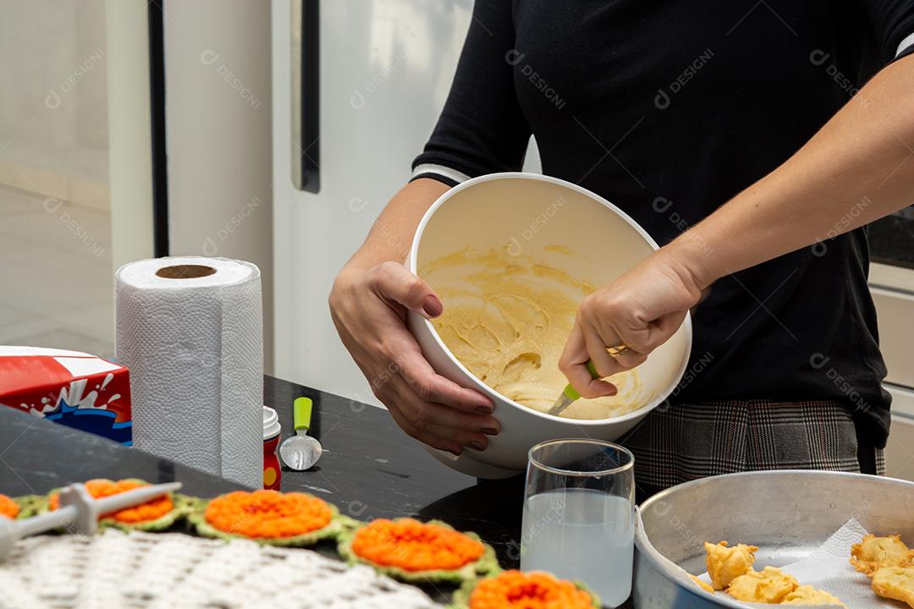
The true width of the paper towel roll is 0.1 m.
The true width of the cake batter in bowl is 0.3 m.
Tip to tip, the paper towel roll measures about 0.2 m.
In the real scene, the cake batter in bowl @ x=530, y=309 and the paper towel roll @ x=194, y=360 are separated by 0.5 m, point to point.
